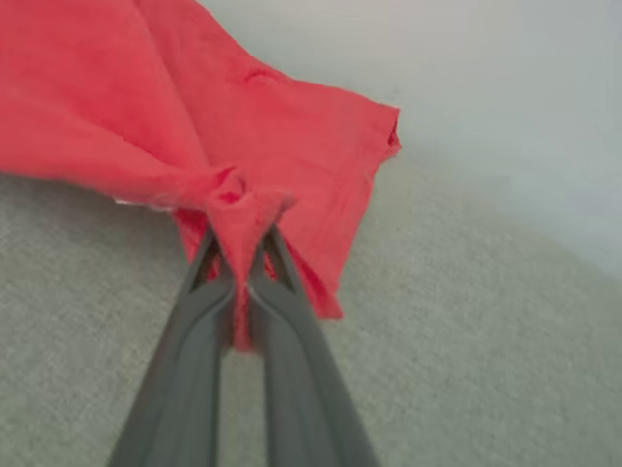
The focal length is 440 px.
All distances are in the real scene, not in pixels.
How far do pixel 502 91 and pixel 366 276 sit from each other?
0.732 ft

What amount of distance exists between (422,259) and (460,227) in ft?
0.151

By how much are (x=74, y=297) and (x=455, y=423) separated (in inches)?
6.73

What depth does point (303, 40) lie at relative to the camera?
38.8 centimetres

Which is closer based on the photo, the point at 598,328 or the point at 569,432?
the point at 569,432

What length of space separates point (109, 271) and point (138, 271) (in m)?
0.012

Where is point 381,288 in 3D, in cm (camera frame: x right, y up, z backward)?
(3.5, -2.7, -23.2)

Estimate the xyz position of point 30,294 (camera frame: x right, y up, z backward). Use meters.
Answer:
(-0.112, -0.025, -0.160)

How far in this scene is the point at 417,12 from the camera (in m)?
0.341

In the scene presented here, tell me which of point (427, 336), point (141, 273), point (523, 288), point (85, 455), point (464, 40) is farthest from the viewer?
point (464, 40)

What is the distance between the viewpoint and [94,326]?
6.45 inches

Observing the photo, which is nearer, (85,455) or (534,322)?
(85,455)

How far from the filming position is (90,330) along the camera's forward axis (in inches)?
6.39

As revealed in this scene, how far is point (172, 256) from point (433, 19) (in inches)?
10.92

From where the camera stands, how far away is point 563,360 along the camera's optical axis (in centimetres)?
25.3

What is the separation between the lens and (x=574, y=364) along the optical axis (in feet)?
0.836

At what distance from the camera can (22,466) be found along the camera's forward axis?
13.3 cm

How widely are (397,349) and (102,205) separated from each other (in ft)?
0.503

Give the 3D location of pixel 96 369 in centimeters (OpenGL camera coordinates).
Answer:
(-8.1, -5.2, -15.6)

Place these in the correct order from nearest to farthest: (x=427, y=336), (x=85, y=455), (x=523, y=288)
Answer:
(x=85, y=455) → (x=427, y=336) → (x=523, y=288)

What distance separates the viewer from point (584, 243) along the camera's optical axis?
0.433 m

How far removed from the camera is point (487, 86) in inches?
14.31

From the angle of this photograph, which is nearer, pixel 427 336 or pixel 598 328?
pixel 427 336
